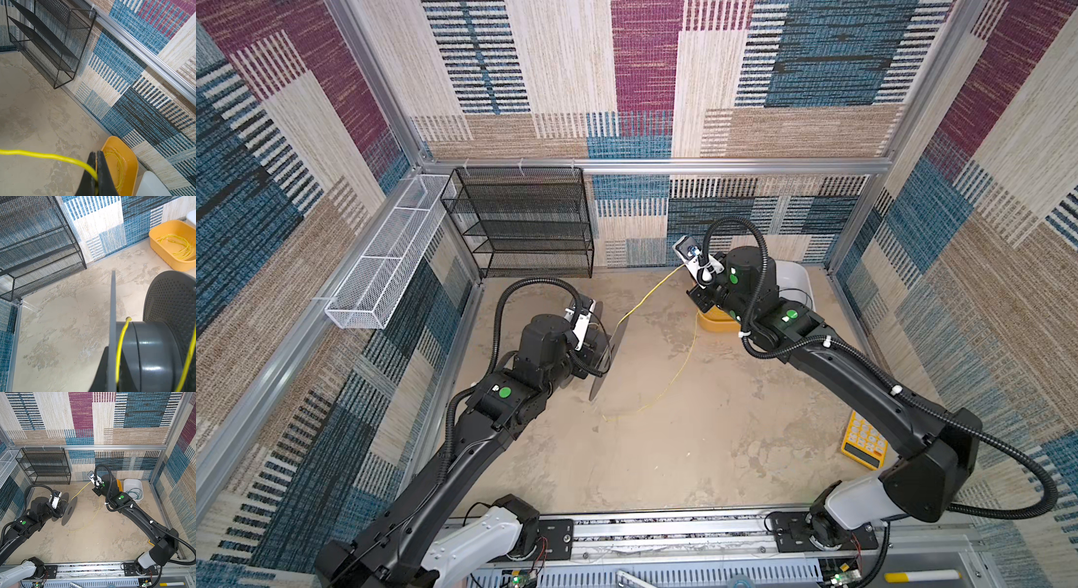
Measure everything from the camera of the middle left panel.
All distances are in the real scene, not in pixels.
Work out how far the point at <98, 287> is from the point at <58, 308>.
Approximately 18.3 cm.
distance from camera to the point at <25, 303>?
Approximately 58.0 cm.
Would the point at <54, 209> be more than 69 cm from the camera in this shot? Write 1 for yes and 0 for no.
0
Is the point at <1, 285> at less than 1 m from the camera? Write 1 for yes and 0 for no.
1
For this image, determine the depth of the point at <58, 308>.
Approximately 49.8 cm.
